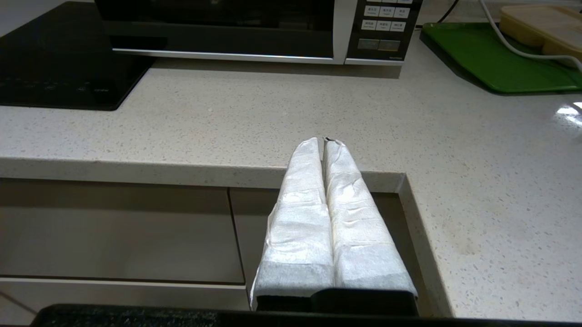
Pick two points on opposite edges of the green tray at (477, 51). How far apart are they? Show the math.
Actual size ≈ 29.5 cm
Endpoints: (425, 24), (556, 92)
Apparent size = √((556 - 425)² + (92 - 24)²) = 148 px
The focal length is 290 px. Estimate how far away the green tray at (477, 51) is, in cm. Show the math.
Distance = focal length · actual size / apparent size = 290 · 29.5 / 148 = 57.8 cm
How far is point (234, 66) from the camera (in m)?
0.513
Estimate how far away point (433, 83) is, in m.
0.491
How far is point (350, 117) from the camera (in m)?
0.411
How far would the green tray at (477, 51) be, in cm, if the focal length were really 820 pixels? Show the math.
Distance = focal length · actual size / apparent size = 820 · 29.5 / 148 = 163.4 cm
